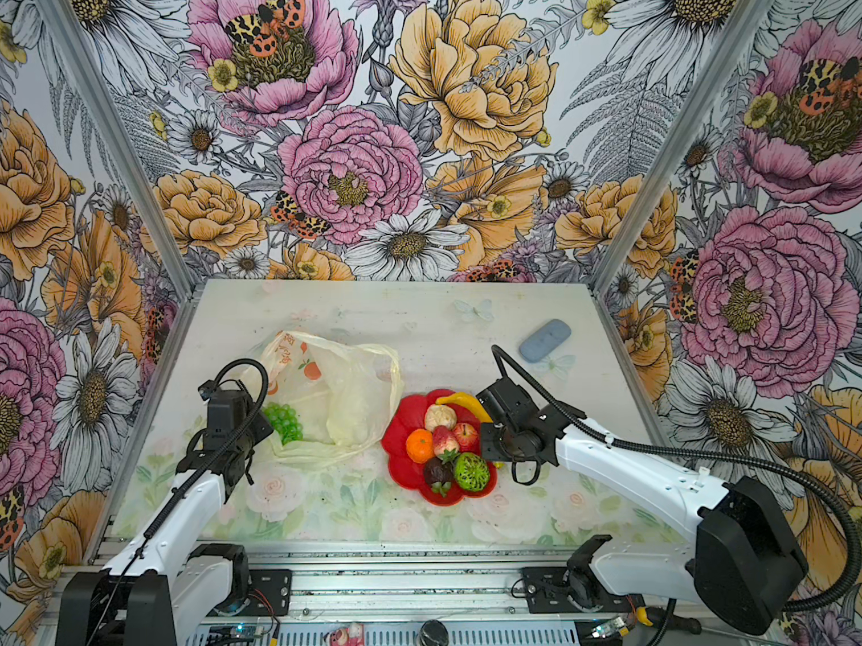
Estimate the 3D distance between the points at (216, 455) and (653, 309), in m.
1.02
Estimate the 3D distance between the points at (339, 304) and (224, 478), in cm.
66.4
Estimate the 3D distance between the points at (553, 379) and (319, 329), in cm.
60.2
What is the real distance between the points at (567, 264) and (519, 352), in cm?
34.0
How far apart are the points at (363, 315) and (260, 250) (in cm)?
33.5
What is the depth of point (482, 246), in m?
1.18
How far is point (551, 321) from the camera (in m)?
1.14
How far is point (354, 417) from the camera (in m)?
0.92
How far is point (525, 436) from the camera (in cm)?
61.2
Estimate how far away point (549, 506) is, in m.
0.85
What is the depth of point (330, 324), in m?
1.16
